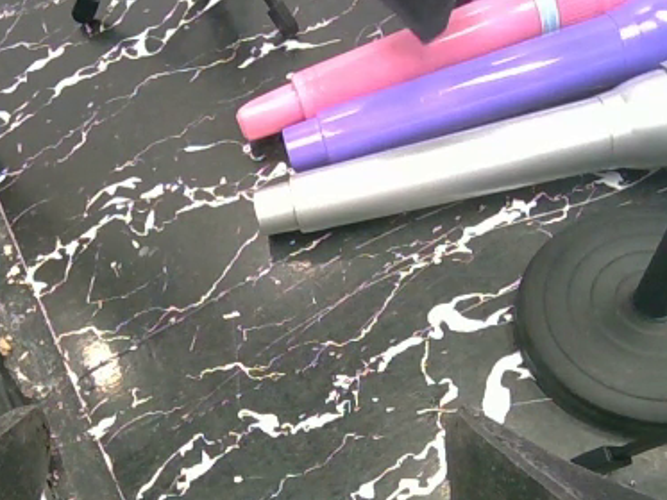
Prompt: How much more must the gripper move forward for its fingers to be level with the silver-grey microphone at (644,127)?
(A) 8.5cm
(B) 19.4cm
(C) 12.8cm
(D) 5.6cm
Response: B

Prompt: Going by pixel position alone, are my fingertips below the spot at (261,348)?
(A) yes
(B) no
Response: A

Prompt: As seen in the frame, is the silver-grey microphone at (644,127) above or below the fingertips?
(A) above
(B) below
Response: A

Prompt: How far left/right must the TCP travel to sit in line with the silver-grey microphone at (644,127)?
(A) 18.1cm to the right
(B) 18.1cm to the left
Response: A

